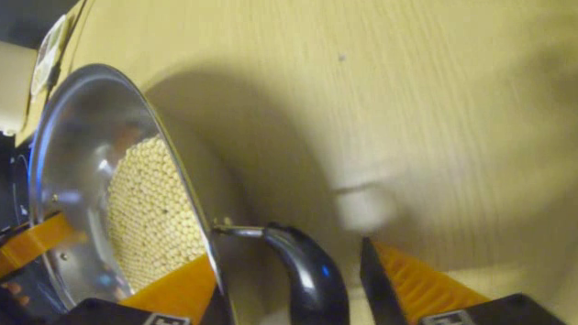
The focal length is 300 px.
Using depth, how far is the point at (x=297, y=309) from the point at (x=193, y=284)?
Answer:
About 4.2 cm
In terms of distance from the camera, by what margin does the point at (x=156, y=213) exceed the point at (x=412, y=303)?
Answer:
About 14.2 cm
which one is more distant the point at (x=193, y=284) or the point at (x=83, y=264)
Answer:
The point at (x=83, y=264)
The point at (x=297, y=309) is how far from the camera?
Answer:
About 9.7 cm
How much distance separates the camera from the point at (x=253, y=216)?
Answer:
About 18.4 cm
